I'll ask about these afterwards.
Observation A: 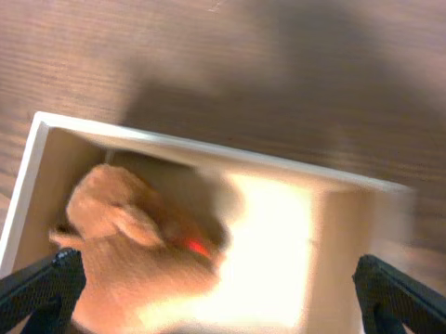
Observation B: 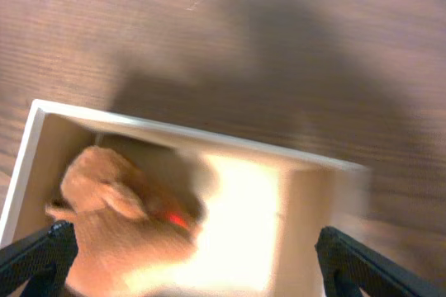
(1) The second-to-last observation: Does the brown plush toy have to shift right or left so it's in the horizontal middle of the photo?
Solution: right
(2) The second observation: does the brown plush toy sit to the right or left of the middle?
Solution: left
